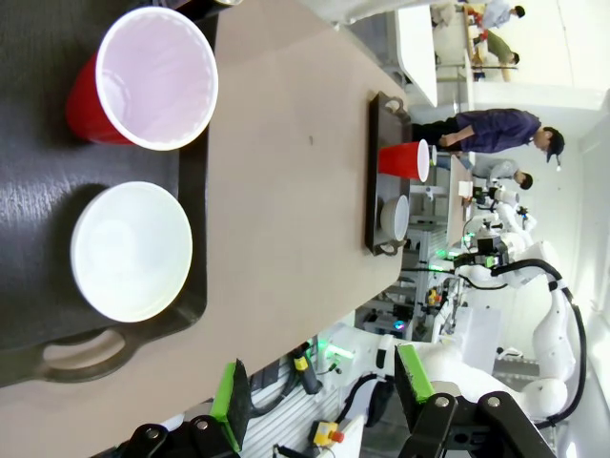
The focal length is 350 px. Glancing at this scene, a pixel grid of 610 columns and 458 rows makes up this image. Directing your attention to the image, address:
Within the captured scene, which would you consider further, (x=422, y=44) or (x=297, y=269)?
(x=422, y=44)

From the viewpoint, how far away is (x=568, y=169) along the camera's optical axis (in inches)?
132.25

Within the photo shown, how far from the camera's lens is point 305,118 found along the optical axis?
0.538m

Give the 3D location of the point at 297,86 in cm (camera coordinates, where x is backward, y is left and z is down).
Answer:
(-50.9, 1.1, -23.2)

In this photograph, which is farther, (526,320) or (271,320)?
(526,320)

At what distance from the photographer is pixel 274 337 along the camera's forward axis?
0.521 meters

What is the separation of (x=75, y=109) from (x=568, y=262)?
4.655m

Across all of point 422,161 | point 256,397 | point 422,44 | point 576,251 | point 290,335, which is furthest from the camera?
point 576,251

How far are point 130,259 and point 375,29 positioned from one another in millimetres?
3282

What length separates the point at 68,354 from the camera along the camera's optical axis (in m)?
0.244

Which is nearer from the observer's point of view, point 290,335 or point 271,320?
point 271,320

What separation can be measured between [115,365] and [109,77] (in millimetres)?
253

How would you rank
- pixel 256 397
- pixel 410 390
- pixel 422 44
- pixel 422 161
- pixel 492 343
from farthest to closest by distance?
pixel 492 343 > pixel 422 44 > pixel 422 161 > pixel 256 397 > pixel 410 390

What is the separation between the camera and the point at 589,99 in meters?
2.707

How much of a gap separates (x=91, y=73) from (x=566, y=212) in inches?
182.62

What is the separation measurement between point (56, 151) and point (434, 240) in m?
2.563

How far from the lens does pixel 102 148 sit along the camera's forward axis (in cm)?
26.3

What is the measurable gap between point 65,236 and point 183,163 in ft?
0.476

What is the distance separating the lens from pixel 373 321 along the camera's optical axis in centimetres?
332.1

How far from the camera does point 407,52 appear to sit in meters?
1.024

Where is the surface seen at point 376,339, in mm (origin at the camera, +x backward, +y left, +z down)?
(-957, -206, 303)

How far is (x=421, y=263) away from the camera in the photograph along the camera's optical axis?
7.746ft

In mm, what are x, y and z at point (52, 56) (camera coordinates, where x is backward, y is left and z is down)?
(-203, 208, -146)
